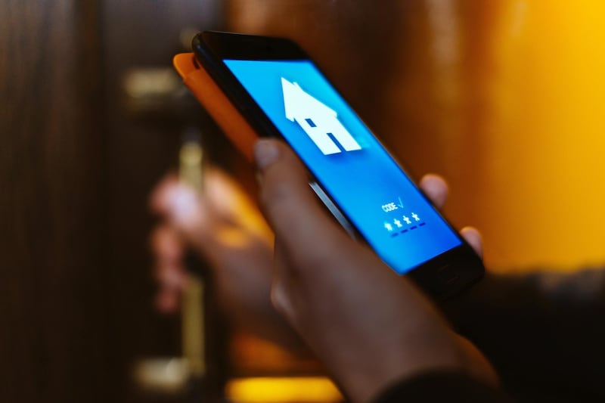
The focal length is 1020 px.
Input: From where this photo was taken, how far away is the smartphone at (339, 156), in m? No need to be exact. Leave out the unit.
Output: 0.42
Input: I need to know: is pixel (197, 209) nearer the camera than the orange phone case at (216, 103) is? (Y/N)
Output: N.
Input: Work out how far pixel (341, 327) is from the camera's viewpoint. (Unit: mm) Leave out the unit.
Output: 348
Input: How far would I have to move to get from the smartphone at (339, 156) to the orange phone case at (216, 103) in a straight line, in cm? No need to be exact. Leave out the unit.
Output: 6
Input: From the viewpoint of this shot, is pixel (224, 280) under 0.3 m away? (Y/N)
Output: N.
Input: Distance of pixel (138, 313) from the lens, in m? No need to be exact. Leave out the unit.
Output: 0.62
